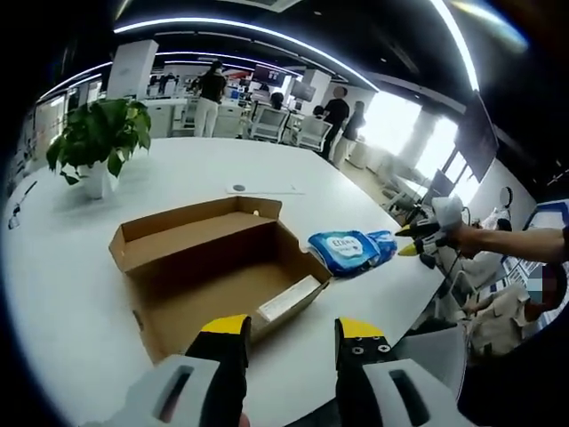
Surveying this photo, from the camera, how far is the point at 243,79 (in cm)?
396.8

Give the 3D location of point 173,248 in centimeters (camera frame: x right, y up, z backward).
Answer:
(-18.1, -2.7, -24.1)

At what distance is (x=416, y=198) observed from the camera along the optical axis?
5.864 feet

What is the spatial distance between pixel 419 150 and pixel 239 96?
15.297 feet

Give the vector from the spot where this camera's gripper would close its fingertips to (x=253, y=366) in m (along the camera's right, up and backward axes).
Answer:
(-0.057, -0.156, -0.100)

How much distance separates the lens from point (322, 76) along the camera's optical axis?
394.4 centimetres

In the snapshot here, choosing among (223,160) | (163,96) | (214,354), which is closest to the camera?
(214,354)

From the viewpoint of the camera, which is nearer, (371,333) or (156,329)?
(371,333)

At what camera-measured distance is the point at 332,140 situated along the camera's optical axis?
9.709ft

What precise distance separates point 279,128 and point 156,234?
2669 mm

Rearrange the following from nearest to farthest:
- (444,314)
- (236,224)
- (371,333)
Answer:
1. (371,333)
2. (236,224)
3. (444,314)

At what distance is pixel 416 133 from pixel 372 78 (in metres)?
1.82

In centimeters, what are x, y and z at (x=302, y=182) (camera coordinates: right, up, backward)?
(3.9, 19.9, -76.1)

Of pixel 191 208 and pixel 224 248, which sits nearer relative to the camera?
pixel 224 248

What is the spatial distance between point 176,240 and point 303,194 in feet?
1.64

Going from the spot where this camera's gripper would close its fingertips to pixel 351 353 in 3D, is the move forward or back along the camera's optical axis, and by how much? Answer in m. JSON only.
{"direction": "back", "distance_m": 0.051}

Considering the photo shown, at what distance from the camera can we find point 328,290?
0.39 metres

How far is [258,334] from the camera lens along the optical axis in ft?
0.79

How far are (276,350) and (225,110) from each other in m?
2.98

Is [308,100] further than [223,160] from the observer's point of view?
Yes

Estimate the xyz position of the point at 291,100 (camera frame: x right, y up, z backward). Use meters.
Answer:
(-0.040, 2.463, -2.905)

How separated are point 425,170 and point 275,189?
4.21 meters

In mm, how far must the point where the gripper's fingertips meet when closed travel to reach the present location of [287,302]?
149

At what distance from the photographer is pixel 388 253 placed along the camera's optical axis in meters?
0.52

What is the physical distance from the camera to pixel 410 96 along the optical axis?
297.5cm

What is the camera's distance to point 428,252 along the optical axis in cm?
35.5

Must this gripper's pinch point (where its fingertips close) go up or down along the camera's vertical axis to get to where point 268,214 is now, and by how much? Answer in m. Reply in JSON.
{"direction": "up", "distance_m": 0.084}
